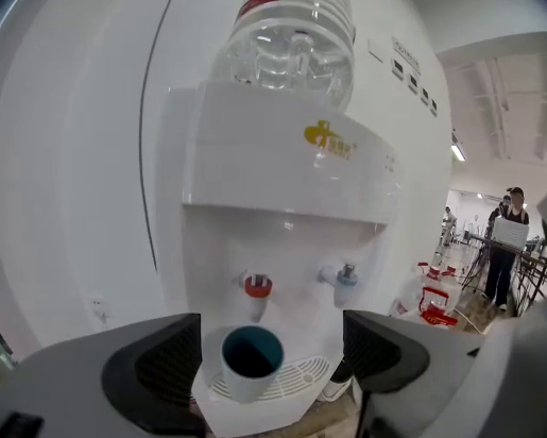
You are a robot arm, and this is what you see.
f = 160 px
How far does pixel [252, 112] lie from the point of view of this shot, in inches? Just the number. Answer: 4.8
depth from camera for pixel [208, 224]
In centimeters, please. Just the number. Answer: 15.0
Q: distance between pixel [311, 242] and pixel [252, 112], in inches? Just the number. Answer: 6.3
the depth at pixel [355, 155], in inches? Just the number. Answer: 6.3
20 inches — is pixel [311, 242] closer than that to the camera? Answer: yes
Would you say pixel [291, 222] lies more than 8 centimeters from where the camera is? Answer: yes
